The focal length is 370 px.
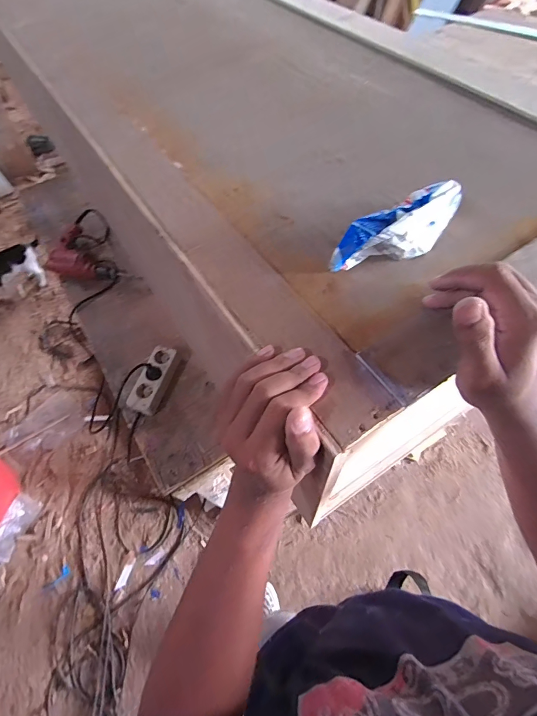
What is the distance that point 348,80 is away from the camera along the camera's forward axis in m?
0.600

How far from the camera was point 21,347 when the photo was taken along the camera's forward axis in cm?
202.8

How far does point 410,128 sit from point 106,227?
95.4 cm

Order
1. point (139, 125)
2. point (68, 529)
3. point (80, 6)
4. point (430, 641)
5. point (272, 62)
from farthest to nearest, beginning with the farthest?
point (68, 529) → point (80, 6) → point (272, 62) → point (139, 125) → point (430, 641)

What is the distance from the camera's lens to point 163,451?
2.603 feet

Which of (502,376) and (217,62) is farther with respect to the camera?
(217,62)

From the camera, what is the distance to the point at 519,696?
24.8 centimetres

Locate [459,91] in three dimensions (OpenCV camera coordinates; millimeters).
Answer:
(272, -380, 529)

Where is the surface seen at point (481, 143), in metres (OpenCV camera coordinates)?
(0.253, -0.255, 0.441)

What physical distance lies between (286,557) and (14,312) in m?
1.956

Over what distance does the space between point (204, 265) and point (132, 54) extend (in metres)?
0.602

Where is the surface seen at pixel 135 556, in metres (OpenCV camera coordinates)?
(-0.525, 0.781, 1.458)

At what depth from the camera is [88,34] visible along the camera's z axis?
2.470ft

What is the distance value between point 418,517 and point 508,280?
1479 mm

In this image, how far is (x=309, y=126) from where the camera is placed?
0.525m

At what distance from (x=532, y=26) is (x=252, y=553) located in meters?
2.708

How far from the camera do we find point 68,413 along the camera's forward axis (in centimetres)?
179.5

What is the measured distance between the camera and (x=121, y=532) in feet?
4.937

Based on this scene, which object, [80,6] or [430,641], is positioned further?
[80,6]

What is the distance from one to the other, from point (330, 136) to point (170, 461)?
66.4 centimetres

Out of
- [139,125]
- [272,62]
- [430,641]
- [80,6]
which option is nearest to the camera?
[430,641]

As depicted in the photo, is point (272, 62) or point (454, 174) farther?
point (272, 62)

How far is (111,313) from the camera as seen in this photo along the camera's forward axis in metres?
1.018
